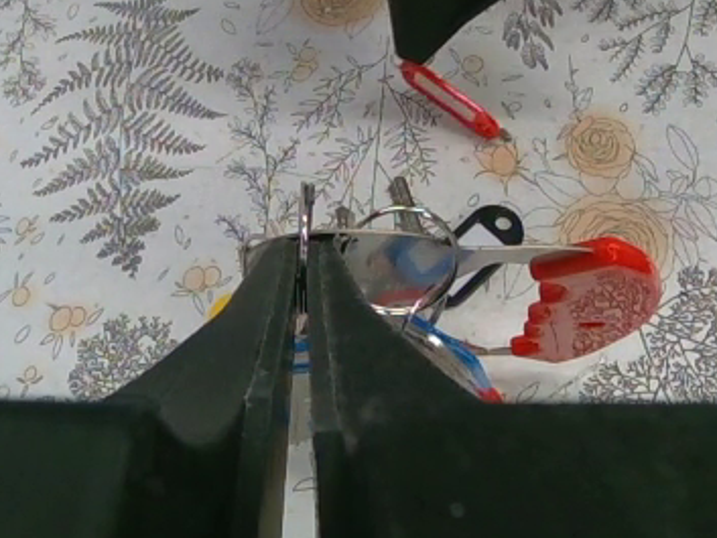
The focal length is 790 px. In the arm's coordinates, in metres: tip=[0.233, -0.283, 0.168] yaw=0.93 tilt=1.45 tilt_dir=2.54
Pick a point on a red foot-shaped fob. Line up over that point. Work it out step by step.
Red foot-shaped fob: at (600, 295)
Where the gripper would land: (408, 437)
Gap right in the picture ≈ 0.058 m
Gap up in the picture ≈ 0.004 m
Picture right, in the arm's axes = (cos(yaw), sin(yaw)) = (cos(0.93), sin(0.93)) = (0.598, 0.802)
Picture up, in the arm's axes = (-sin(yaw), cos(yaw)) = (-0.802, 0.598)
Move = gap right × picture right + gap up × picture up = 0.058 × (0.598, 0.802) + 0.004 × (-0.802, 0.598) = (0.031, 0.049) m
Target = tip + move = (0.233, -0.283) + (0.031, 0.049) = (0.264, -0.234) m
Length of the move = √(0.031² + 0.049²) = 0.058 m
Lined up already (within 0.02 m)? 0.058 ≥ 0.02, so no
